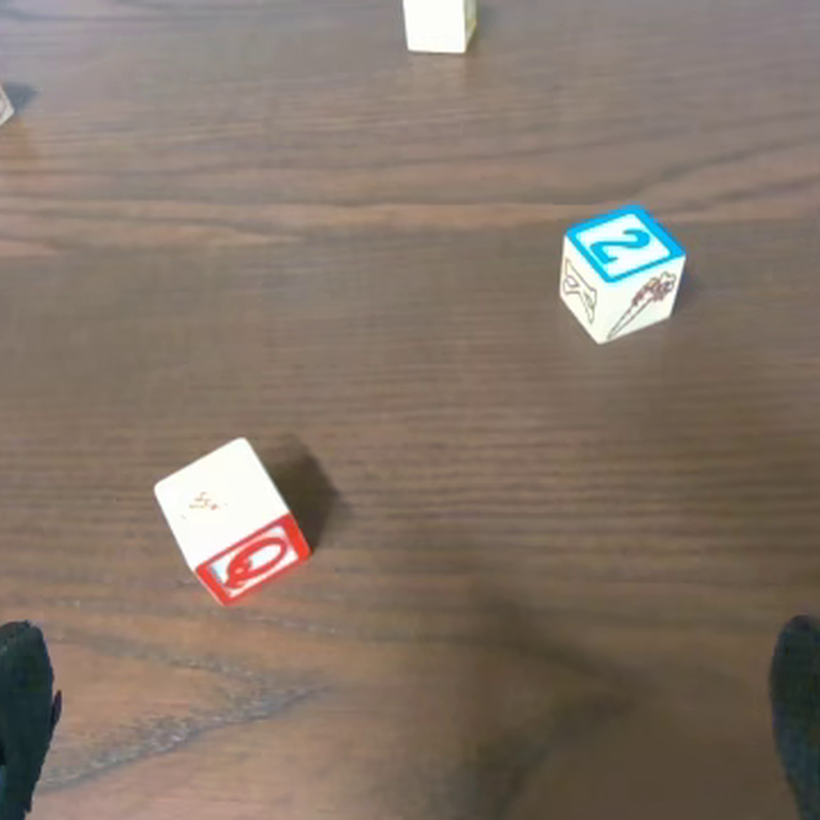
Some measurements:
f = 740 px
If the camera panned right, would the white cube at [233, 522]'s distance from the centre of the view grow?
yes
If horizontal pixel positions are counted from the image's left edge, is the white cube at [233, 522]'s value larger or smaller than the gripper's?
smaller
